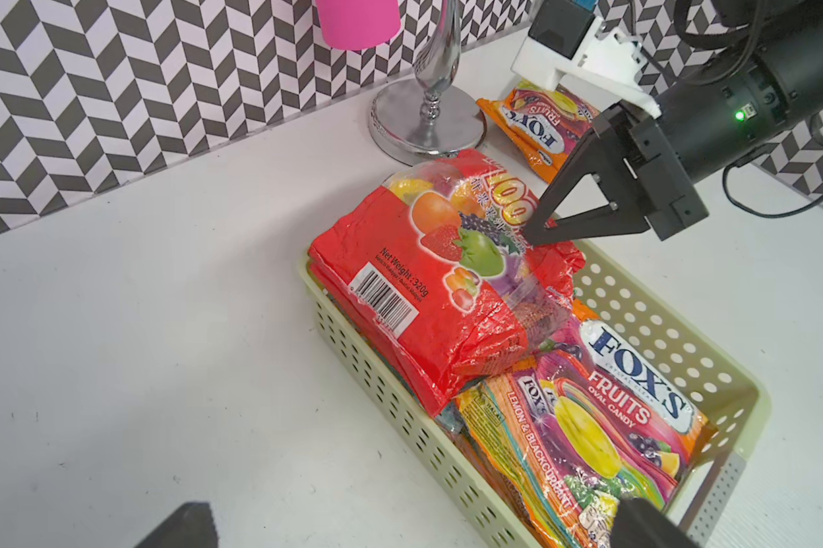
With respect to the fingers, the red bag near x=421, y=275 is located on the right.
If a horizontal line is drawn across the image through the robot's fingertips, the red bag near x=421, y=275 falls above it.
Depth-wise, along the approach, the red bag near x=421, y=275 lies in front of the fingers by 0.201 metres.
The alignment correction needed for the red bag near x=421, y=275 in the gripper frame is 0.023 metres right and 0.060 metres down.
